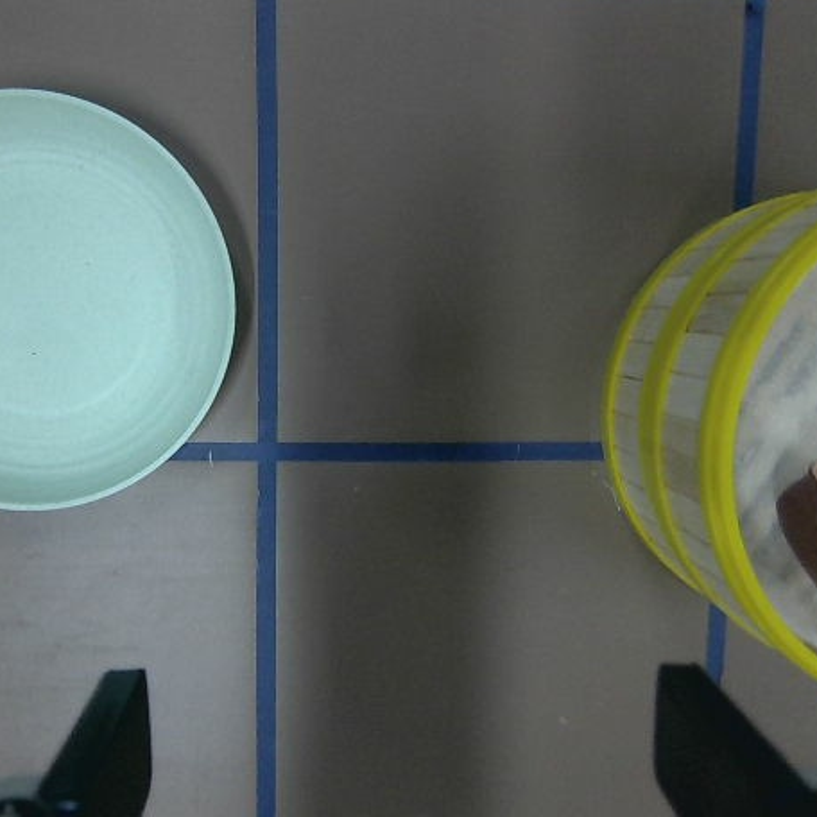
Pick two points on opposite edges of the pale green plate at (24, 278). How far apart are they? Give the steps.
Real size: about 20.0 cm
Opposite edges: (23, 90), (23, 507)
Apparent size = 507 - 90 = 417 px
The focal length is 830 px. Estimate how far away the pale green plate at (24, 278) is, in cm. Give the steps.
Depth = focal length * real size / apparent size = 830 * 20.0 / 417 = 39.8 cm
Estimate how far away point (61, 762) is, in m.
0.117
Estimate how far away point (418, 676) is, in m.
0.446
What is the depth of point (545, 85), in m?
0.418
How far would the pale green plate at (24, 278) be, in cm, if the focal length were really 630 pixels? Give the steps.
Depth = focal length * real size / apparent size = 630 * 20.0 / 417 = 30.2 cm
